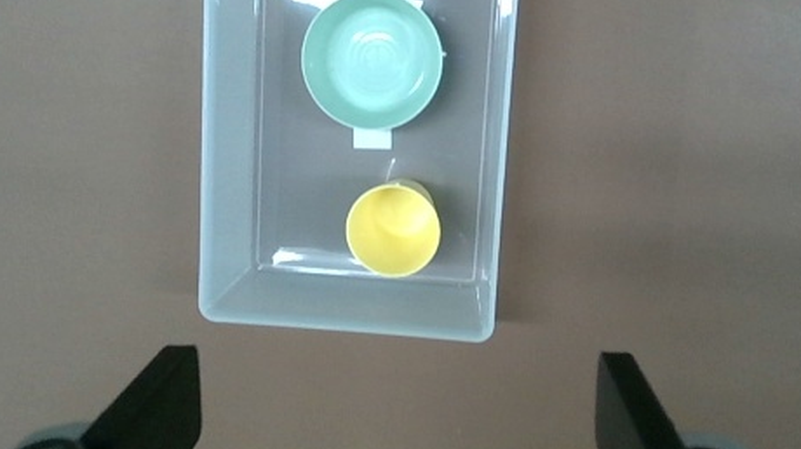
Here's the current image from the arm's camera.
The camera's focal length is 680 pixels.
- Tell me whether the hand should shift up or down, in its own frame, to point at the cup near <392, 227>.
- Down.
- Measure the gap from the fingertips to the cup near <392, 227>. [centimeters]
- Approximately 41.5 centimetres.
